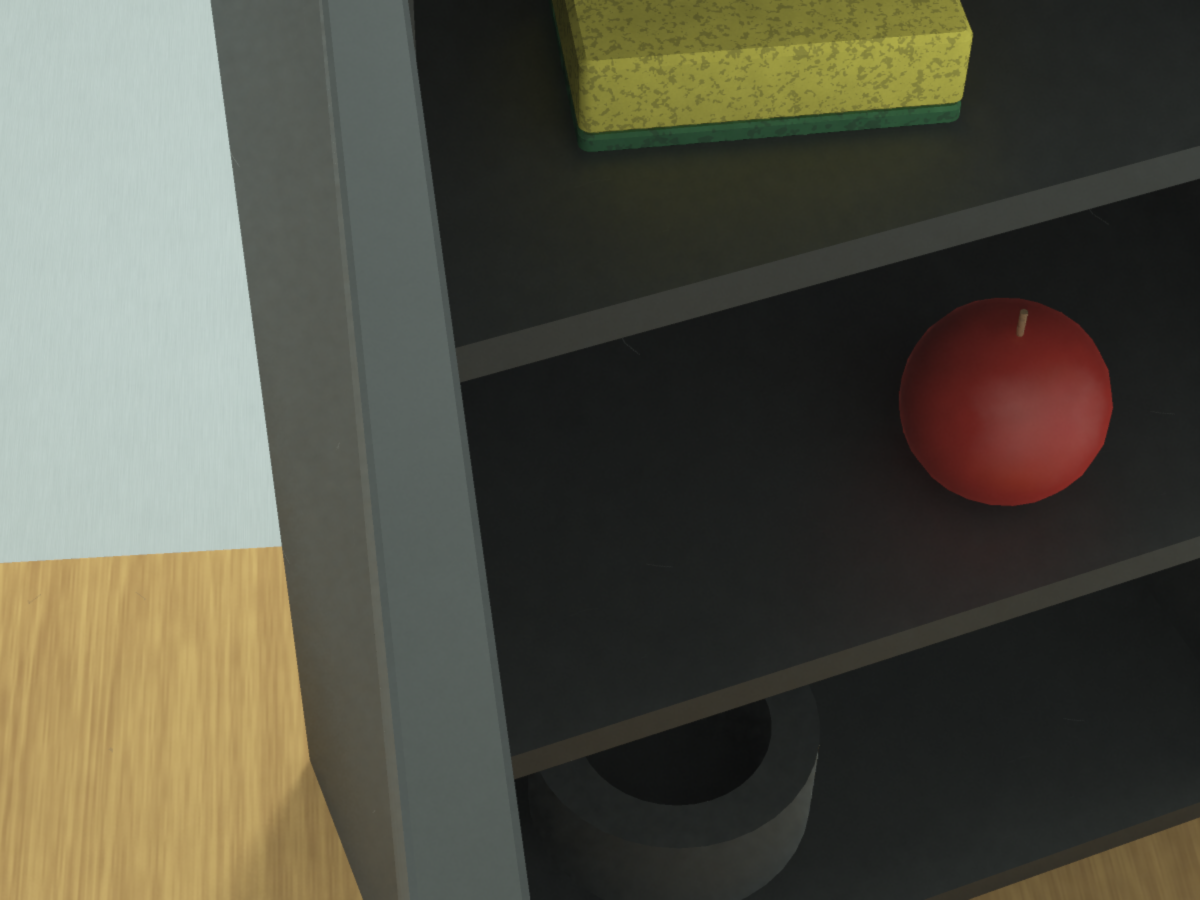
distance from pixel (1190,611) to pixel (1142,795) (m) = 0.087
pixel (294,686) depth from viewpoint (m) = 1.007
pixel (287,664) depth (m) = 1.015
spatial distance pixel (967,642) to pixel (294,686) (m) = 0.286
pixel (912,670) camera range (m) = 1.002
straight-line distance pixel (912,670) to pixel (287,664) (m) = 0.265
